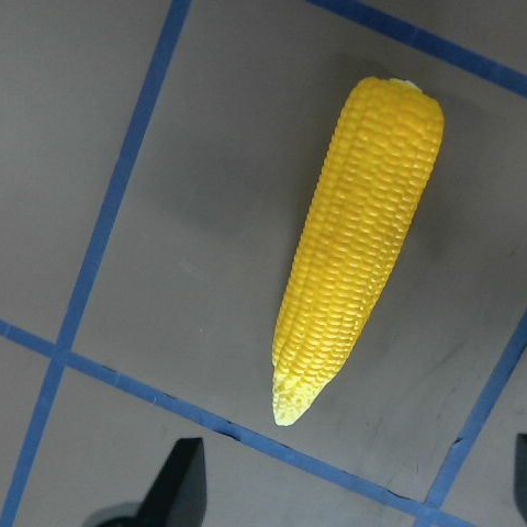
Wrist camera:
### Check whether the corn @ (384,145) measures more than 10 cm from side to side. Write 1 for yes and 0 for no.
0

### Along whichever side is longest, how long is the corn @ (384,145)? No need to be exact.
roughly 18 cm

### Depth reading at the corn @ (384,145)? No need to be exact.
roughly 22 cm

